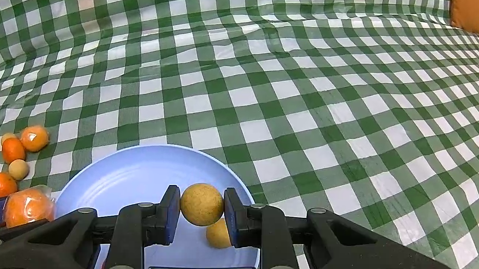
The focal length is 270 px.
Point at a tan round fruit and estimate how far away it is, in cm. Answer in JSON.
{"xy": [201, 201], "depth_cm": 12.8}
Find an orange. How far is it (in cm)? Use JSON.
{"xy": [2, 185], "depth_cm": 25.6}
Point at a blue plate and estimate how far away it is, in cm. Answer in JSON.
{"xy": [134, 175], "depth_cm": 28.0}
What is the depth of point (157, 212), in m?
0.102
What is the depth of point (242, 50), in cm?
43.7
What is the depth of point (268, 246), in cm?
7.0
